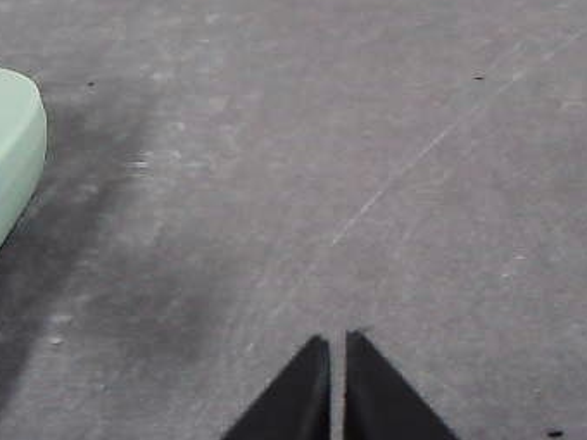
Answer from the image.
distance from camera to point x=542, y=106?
40.8 centimeters
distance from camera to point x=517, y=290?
29.8 centimeters
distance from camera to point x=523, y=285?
30.0 centimeters
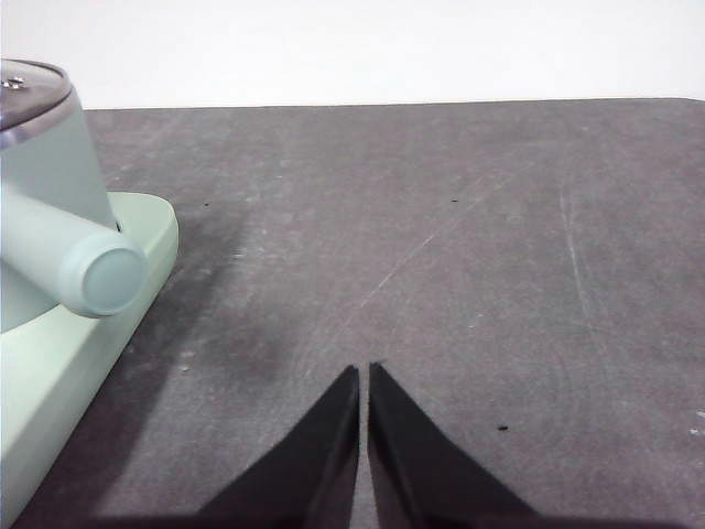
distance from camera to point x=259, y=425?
25.1 centimeters
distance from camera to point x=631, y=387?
26.5 centimeters
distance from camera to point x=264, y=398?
26.5 centimeters
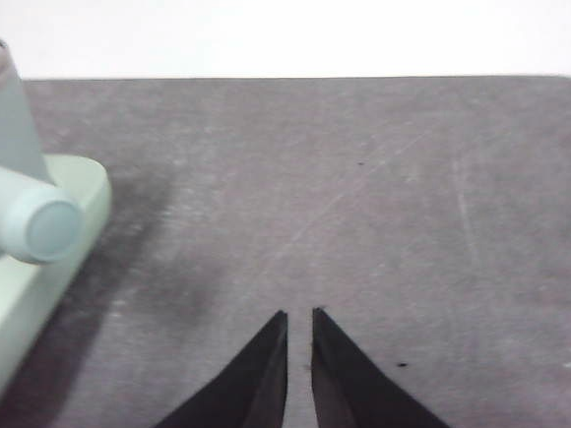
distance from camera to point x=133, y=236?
35.2 centimeters
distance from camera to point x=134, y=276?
31.2 centimeters
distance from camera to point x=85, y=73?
69.3 centimeters
